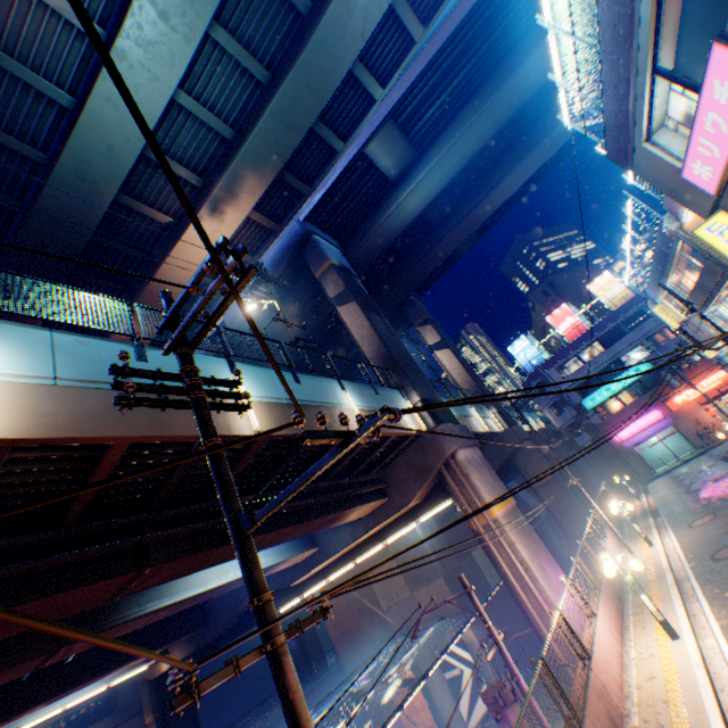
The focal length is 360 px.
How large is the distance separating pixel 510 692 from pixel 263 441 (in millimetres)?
9728

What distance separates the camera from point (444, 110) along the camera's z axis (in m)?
23.4

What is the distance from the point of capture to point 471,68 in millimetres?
22203

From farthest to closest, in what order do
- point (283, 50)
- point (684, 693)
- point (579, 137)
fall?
1. point (579, 137)
2. point (283, 50)
3. point (684, 693)

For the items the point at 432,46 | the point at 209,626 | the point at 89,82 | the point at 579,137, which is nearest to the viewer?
the point at 89,82

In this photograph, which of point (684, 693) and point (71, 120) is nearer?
point (684, 693)

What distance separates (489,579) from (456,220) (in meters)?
30.0

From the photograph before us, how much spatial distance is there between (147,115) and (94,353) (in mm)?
12052

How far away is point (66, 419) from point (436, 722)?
30.4 metres

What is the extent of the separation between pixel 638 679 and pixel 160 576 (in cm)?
1284

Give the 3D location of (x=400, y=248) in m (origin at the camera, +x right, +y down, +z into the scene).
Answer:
(3.23, -10.08, 31.77)

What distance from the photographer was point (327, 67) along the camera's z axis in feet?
52.4

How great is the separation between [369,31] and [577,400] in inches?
1602

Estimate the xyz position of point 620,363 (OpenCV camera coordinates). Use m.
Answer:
(28.54, -0.06, 40.50)

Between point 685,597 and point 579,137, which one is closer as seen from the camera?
point 685,597

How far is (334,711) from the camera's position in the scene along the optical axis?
19484mm

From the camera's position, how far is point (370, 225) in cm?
2680

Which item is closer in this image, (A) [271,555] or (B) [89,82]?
(B) [89,82]

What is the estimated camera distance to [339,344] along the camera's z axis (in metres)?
36.0

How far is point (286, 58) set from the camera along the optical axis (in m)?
15.9

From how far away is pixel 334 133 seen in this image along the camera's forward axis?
20.2 m

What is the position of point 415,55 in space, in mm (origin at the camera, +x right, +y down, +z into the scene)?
(3001, -17910, 21109)

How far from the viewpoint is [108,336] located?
2202 cm
